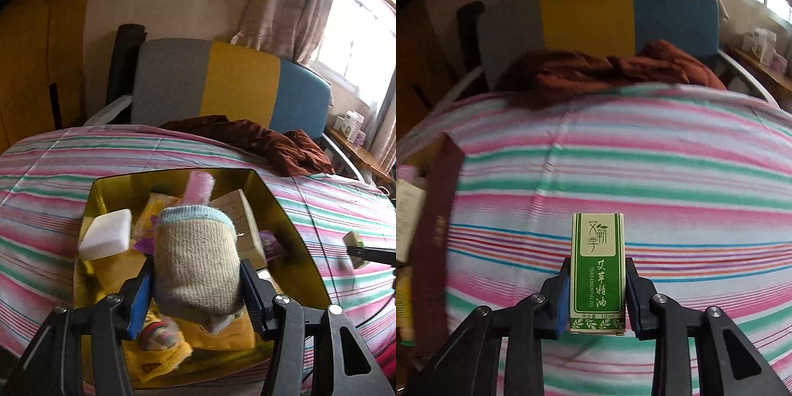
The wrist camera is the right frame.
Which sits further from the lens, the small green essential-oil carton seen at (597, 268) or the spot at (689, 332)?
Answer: small green essential-oil carton seen at (597, 268)
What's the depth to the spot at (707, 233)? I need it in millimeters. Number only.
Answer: 151
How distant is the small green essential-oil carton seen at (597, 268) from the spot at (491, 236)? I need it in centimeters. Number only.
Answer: 12.4
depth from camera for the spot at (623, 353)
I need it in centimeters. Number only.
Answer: 10.6
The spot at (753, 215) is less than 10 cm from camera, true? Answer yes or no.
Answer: no
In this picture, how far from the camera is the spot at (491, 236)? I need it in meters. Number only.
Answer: 0.165
